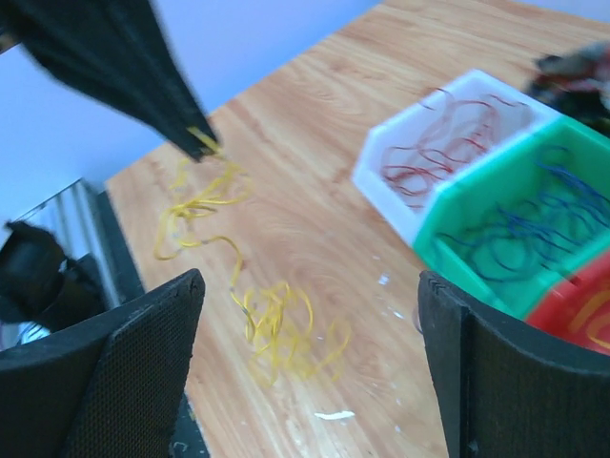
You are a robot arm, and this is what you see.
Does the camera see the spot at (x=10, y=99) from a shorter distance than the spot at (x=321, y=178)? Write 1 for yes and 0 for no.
0
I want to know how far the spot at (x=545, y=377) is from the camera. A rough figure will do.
approx. 6 cm
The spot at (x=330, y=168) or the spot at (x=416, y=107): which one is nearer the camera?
the spot at (x=416, y=107)
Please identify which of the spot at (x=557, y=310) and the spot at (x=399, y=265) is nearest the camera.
the spot at (x=557, y=310)
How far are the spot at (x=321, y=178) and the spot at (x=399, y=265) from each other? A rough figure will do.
approx. 17 cm
